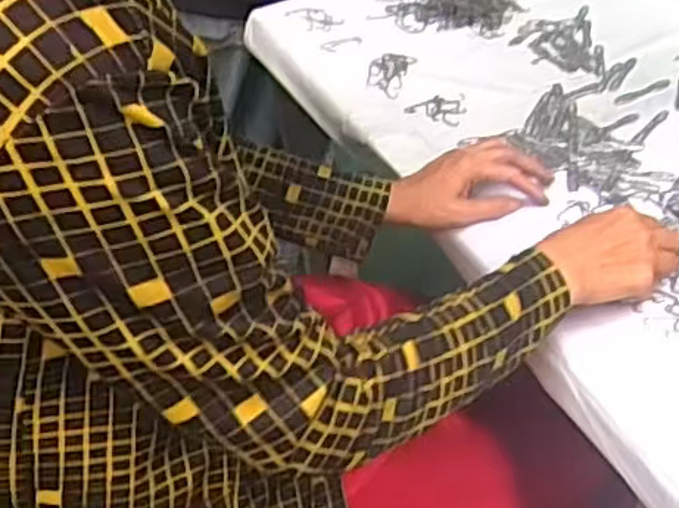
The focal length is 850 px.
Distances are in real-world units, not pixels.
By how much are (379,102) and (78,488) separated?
557mm

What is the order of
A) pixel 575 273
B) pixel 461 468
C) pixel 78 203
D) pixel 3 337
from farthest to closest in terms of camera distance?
pixel 461 468 > pixel 575 273 > pixel 3 337 > pixel 78 203

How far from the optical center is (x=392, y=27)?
1.058 meters

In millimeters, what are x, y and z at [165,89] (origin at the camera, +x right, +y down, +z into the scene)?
(-75, -71, 376)

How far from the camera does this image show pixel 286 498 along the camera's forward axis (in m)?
0.627

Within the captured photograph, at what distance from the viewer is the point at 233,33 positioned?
1171 millimetres

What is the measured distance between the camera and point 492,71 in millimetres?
951

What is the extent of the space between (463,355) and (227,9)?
2.493 ft

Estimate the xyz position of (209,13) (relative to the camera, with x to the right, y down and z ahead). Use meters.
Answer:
(-0.172, -0.318, 1.171)

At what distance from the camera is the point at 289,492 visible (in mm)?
628

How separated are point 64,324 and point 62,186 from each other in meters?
0.076

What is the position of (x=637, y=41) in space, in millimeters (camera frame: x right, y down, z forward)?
(333, -236, 962)

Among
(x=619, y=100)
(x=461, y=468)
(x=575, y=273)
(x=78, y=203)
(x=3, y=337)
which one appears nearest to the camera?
(x=78, y=203)

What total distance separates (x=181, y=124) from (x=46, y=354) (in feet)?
0.531

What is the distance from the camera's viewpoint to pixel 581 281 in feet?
1.973

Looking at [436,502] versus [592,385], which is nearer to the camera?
[592,385]

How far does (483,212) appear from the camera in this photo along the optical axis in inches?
29.79

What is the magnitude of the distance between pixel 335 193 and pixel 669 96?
0.378 meters

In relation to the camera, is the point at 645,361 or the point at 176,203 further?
the point at 645,361

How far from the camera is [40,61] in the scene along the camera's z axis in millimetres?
343

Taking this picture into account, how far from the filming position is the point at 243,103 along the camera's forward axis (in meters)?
1.282

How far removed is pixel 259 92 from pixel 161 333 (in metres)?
0.901

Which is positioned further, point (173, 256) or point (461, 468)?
point (461, 468)
